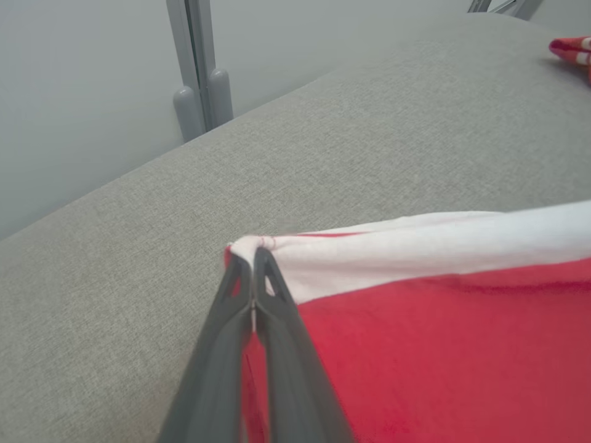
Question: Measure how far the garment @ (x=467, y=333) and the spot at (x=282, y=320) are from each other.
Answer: about 0.129 metres

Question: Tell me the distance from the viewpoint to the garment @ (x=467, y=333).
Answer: about 0.162 metres

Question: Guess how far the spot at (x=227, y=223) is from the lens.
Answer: about 0.200 metres

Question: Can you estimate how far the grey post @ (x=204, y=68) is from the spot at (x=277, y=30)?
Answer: about 0.154 metres

